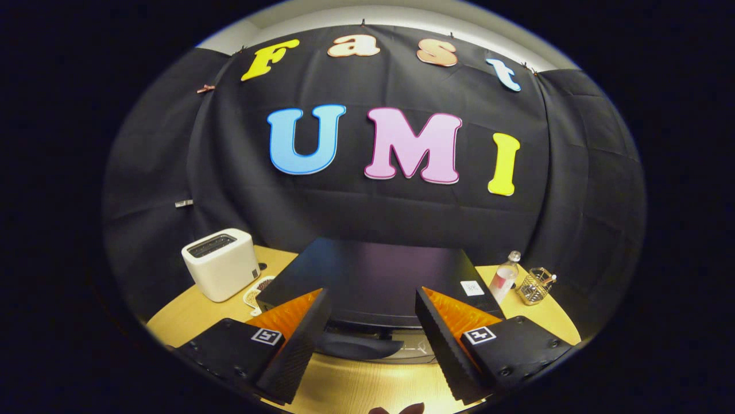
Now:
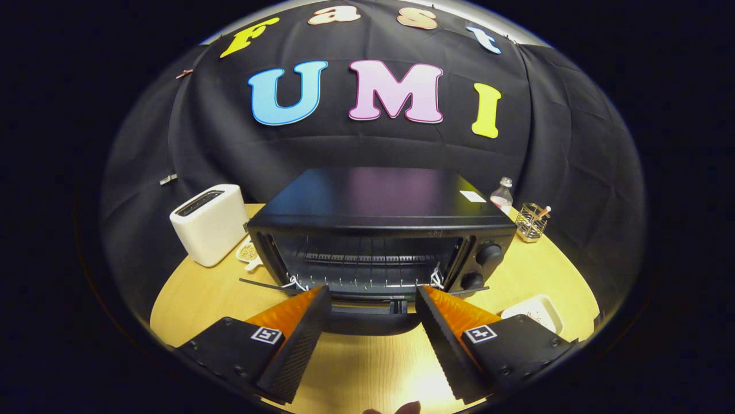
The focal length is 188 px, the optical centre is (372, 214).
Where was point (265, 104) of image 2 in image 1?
[283, 149]
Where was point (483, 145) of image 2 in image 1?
[498, 205]
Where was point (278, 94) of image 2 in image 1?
[296, 139]
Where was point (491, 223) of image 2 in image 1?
hidden
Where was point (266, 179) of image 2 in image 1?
[279, 227]
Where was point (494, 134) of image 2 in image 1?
[510, 192]
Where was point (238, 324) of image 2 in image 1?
on the gripper
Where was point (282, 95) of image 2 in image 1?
[299, 141]
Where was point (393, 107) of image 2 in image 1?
[409, 165]
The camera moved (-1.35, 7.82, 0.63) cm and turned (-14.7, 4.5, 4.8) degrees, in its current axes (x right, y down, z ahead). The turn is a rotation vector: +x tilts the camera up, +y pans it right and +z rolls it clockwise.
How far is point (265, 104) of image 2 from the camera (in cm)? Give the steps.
In image 1: (283, 149)
Lens distortion: too large to triangulate
Depth ≈ 52.3 cm
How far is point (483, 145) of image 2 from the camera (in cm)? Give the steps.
In image 1: (498, 205)
Lens distortion: too large to triangulate
Depth ≈ 68.2 cm
